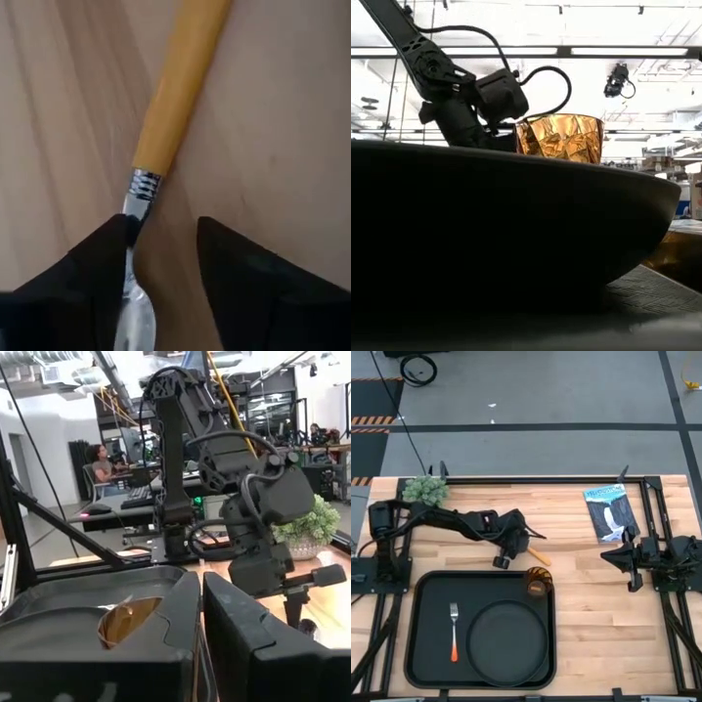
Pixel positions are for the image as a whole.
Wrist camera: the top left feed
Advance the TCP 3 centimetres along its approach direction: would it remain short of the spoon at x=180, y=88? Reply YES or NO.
NO.
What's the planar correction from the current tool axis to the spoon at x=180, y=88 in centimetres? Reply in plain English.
The offset is 0.4 centimetres to the right and 4.7 centimetres up.
